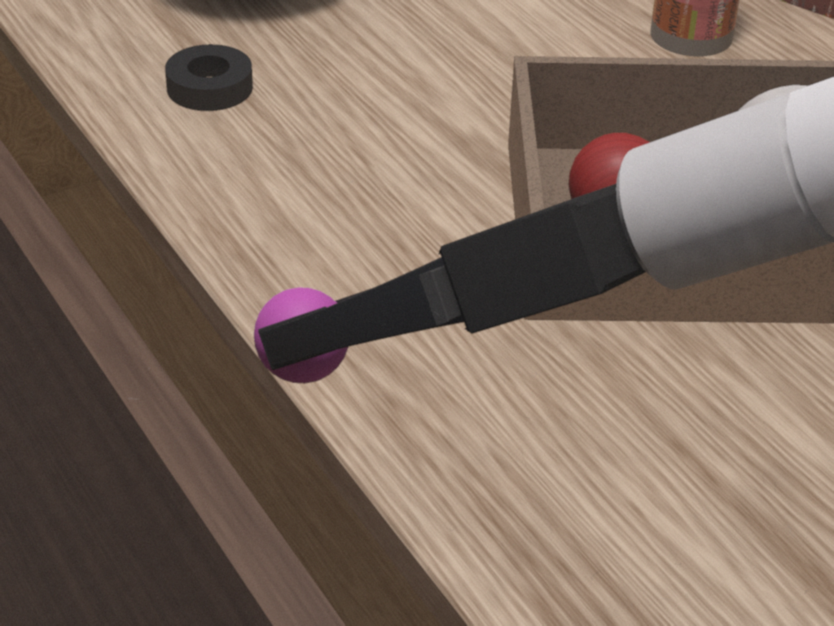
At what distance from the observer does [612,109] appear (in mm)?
1192

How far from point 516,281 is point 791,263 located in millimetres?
505

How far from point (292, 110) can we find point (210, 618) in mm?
704

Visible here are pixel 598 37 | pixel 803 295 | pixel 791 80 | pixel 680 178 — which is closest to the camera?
pixel 680 178

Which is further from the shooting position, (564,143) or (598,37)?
(598,37)

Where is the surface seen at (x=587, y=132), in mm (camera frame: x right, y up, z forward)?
(123, 130, 1204)

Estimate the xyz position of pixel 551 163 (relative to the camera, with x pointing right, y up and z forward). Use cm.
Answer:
(9.7, 10.7, 119.8)

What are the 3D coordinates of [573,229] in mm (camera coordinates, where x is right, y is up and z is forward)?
(53, 28, 560)

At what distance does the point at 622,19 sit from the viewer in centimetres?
136.7

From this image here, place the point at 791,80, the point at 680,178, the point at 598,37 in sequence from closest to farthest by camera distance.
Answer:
the point at 680,178 < the point at 791,80 < the point at 598,37

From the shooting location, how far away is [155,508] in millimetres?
616

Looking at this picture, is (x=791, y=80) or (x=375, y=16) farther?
(x=375, y=16)

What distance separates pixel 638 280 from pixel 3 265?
45.7cm

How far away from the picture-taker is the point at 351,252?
3.663ft

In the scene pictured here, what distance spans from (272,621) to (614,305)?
565 mm

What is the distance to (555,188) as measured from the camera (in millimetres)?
1174

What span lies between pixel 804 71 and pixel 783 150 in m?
0.656

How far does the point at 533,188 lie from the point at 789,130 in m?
0.506

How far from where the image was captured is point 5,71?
2198 mm

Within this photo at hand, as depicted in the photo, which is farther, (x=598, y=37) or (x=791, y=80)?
(x=598, y=37)

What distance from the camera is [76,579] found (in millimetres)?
799

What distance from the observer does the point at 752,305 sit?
106.0cm

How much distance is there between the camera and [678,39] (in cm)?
131.8
